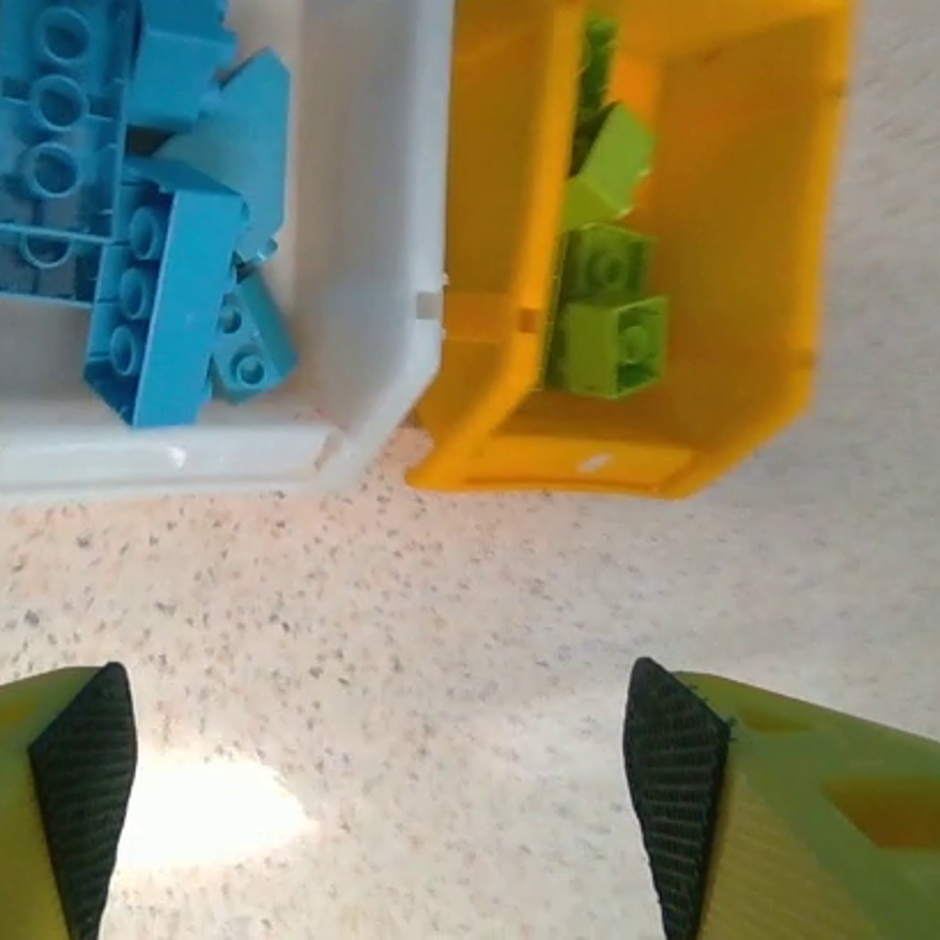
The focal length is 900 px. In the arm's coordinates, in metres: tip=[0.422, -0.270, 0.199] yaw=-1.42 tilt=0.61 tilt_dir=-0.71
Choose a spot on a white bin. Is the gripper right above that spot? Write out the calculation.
White bin: pixel (129, 463)
Spot straight below the gripper: (105, 471)
Offset right in the picture ≈ 0.006 m
Offset up in the picture ≈ 0.001 m
Picture right, in the arm's axes = (cos(yaw), sin(yaw)) = (cos(-1.42), sin(-1.42)) = (0.150, -0.989)
Picture up, in the arm's axes = (-sin(yaw), cos(yaw)) = (0.989, 0.150)
Move = offset right * picture right + offset up * picture up = 0.006 * (0.150, -0.989) + 0.001 * (0.989, 0.150) = (0.002, -0.006) m
Target = tip + move = (0.422, -0.270) + (0.002, -0.006) = (0.424, -0.276) m
Distance to move = sqrt(0.002^2 + (-0.006)^2) = 0.006 m
Lined up (within 0.02 m)? 0.006 < 0.02, so yes
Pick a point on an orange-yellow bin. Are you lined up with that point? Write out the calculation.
Orange-yellow bin: pixel (623, 463)
Spot straight below the gripper: (105, 471)
Offset right in the picture ≈ 0.174 m
Offset up in the picture ≈ -0.012 m
Picture right, in the arm's axes = (cos(yaw), sin(yaw)) = (cos(-1.42), sin(-1.42)) = (0.150, -0.989)
Picture up, in the arm's axes = (-sin(yaw), cos(yaw)) = (0.989, 0.150)
Move = offset right * picture right + offset up * picture up = 0.174 * (0.150, -0.989) + (-0.012) * (0.989, 0.150) = (0.014, -0.174) m
Target = tip + move = (0.422, -0.270) + (0.014, -0.174) = (0.436, -0.444) m
Distance to move = sqrt(0.014^2 + (-0.174)^2) = 0.175 m
Lined up (within 0.02 m)? 0.175 >= 0.02, so no
